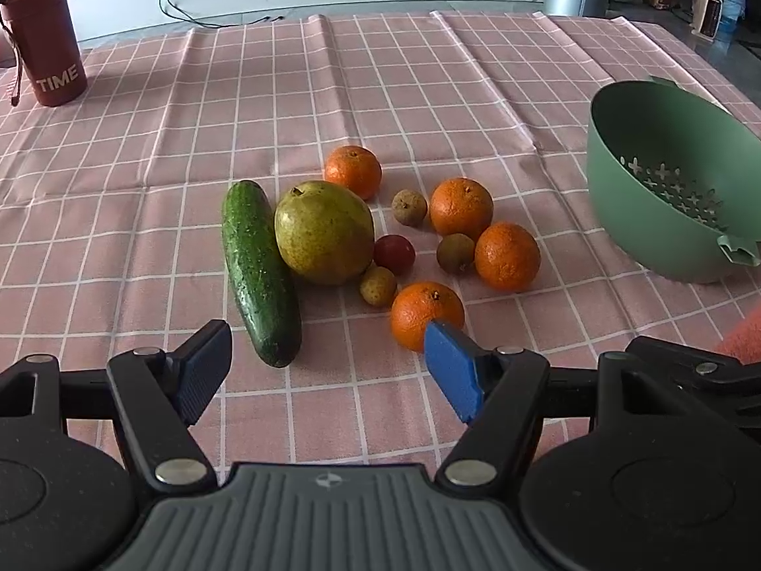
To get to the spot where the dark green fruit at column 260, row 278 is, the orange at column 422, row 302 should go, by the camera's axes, 9.3cm to the left, 1.2cm up and 1.7cm forward.
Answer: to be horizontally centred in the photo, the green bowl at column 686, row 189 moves left.
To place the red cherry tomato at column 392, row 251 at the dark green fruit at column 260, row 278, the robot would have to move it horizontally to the left in the image.
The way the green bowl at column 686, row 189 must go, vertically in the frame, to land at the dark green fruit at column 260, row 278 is down.
